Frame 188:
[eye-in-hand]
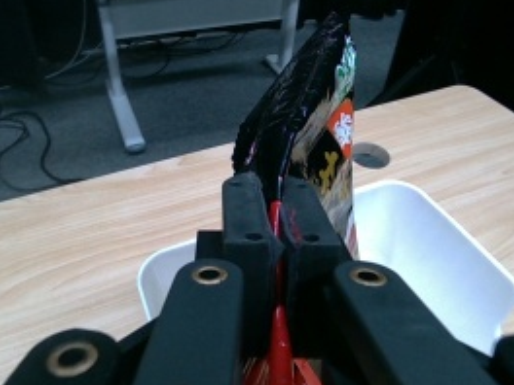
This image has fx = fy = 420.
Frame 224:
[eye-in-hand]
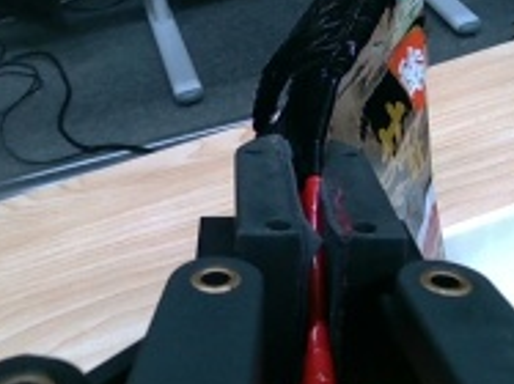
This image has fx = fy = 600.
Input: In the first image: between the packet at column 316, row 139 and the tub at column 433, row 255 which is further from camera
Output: the tub
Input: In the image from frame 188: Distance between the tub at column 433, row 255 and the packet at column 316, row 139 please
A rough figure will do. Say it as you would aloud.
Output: twenty-five centimetres
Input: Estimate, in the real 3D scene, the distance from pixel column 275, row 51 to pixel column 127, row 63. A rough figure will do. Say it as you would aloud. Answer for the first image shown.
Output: seventy-three centimetres
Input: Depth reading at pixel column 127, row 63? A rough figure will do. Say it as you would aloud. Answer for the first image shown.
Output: one hundred ninety-two centimetres
